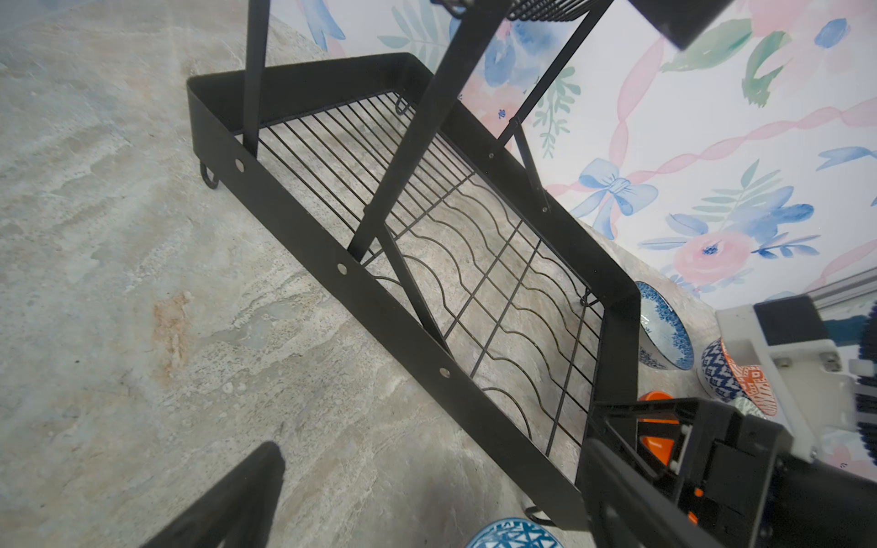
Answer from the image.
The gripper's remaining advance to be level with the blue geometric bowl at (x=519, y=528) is 4.2cm.
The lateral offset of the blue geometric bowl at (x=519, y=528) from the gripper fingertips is 5.5cm to the right.
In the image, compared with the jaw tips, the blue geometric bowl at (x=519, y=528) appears lower.
